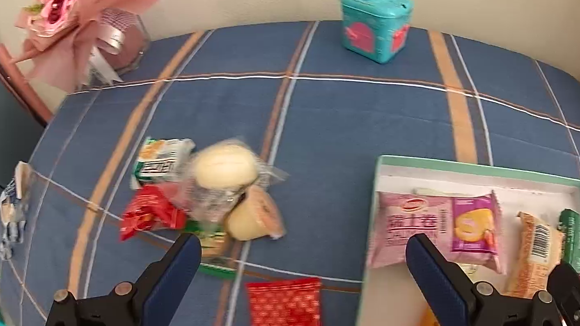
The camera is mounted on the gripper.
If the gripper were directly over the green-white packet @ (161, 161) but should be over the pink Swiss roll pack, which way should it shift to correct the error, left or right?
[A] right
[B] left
A
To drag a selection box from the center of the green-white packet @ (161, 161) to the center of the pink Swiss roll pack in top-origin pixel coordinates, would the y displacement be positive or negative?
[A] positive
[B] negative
A
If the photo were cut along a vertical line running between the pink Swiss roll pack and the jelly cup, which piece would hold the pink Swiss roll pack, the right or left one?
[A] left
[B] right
B
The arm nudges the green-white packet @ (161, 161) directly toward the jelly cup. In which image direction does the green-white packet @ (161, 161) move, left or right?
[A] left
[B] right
B
